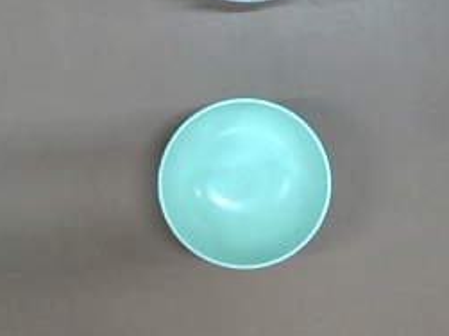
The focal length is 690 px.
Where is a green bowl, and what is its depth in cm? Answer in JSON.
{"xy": [244, 170], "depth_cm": 58.0}
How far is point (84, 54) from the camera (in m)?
0.57
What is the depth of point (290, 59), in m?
0.57
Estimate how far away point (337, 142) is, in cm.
58.1
